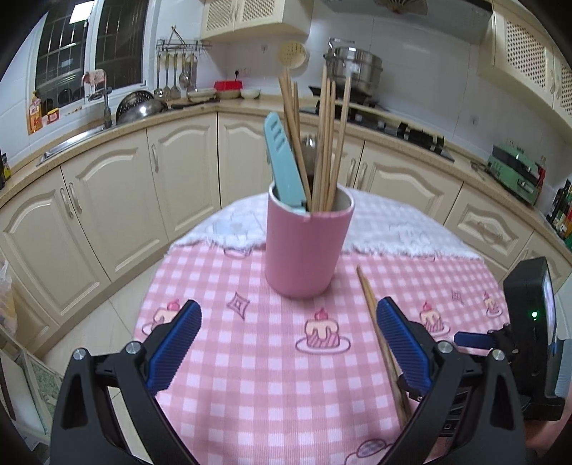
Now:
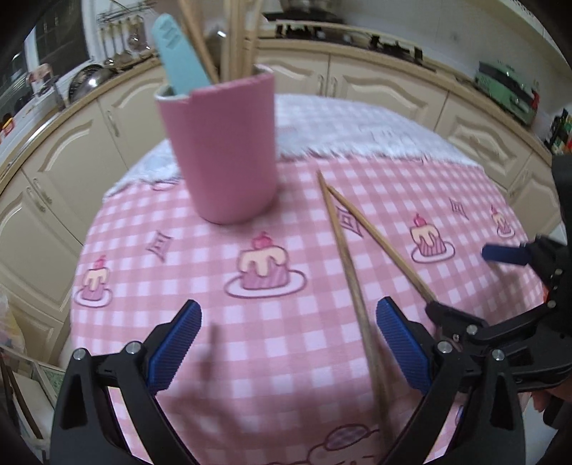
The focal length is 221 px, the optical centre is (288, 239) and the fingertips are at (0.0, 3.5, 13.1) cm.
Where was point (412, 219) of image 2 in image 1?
[421, 305]
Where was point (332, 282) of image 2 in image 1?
[367, 347]
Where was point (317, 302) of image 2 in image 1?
[357, 358]
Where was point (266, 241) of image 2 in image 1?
[324, 315]
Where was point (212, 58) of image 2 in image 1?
[305, 169]
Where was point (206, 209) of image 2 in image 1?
[283, 286]
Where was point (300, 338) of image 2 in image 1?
[345, 380]
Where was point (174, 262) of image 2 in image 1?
[252, 320]
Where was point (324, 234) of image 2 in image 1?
[362, 314]
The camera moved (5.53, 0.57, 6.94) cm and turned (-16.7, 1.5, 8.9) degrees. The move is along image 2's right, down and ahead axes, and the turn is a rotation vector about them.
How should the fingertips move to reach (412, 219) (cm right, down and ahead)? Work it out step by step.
Match in image 1: (421, 305)
Lens distortion: too large to triangulate
Depth by eye ≈ 18.2 cm
Right of the camera ≈ 11.5 cm
Down from the camera ≈ -1.9 cm
From the fingertips = (right, down, depth) − fingertips = (11.5, -1.9, 18.2) − (0.0, 3.5, 13.1) = (11.5, -5.4, 5.1) cm
Between the fingers? no
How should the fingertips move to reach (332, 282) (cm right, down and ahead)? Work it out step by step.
Match in image 1: (367, 347)
Lens distortion: too large to triangulate
Depth by eye ≈ 14.8 cm
Right of the camera = (x − centre x) × depth / focal length = (332 − 288) × 14.8 / 221 = 2.9 cm
Down from the camera = (y − centre y) × depth / focal length = (282 − 239) × 14.8 / 221 = 2.9 cm
From the fingertips = (right, down, depth) − fingertips = (2.9, 2.9, 14.8) − (0.0, 3.5, 13.1) = (2.9, -0.6, 1.7) cm
Between the fingers? no
